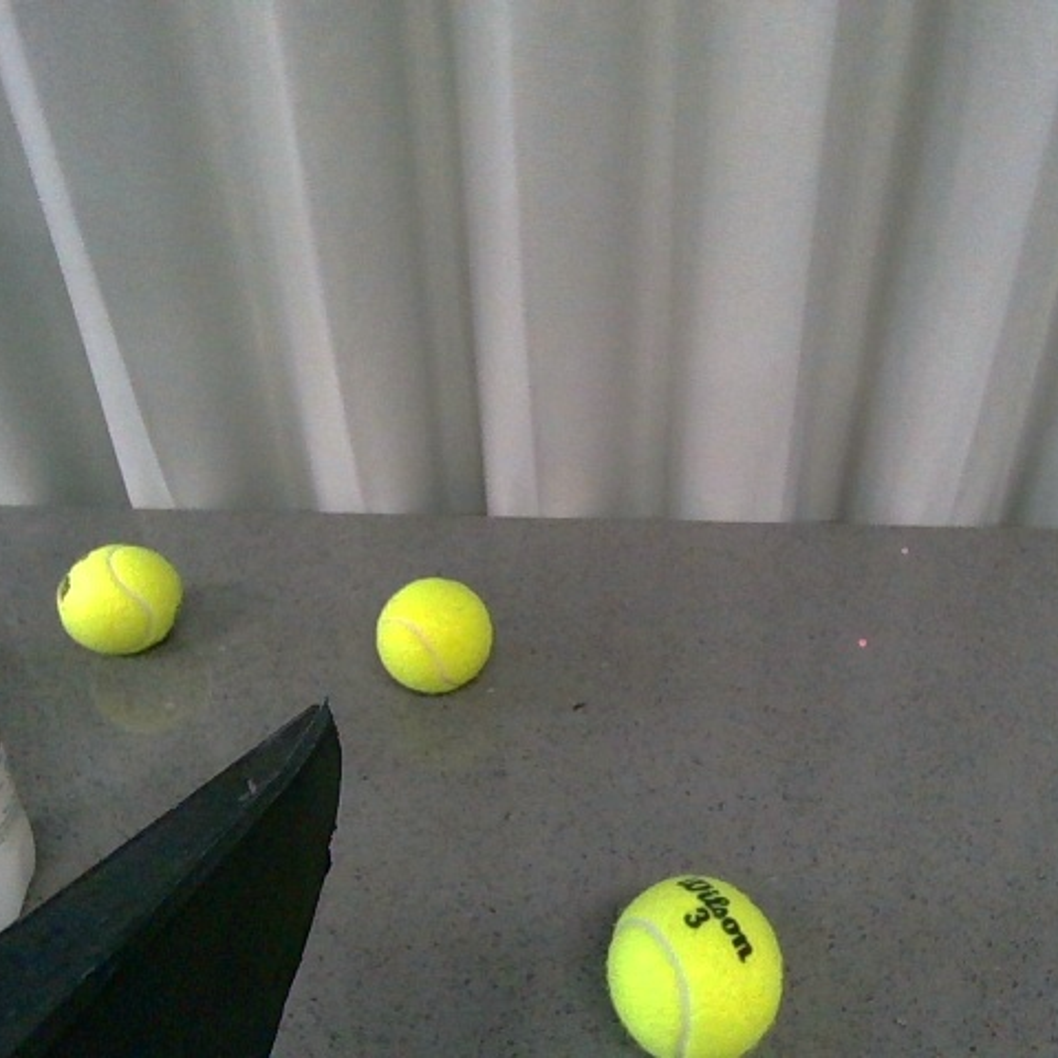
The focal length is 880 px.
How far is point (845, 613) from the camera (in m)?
0.60
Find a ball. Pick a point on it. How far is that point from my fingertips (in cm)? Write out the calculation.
Where the fingertips would meet: at (689, 736), depth: about 10.0 cm
Ball: at (695, 953), depth: about 30.9 cm
Ahead = object depth - fingertip depth = 30.9 - 10.0 = 20.9 cm
Right of the fingertips: about 1.9 cm
Down from the fingertips: about 12.4 cm
Total distance = sqrt(ahead^2 + right^2 + down^2) = sqrt(20.9^2 + 1.9^2 + 12.4^2) = 24.4 cm
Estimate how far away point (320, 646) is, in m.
0.56
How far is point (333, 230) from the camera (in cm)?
58.8
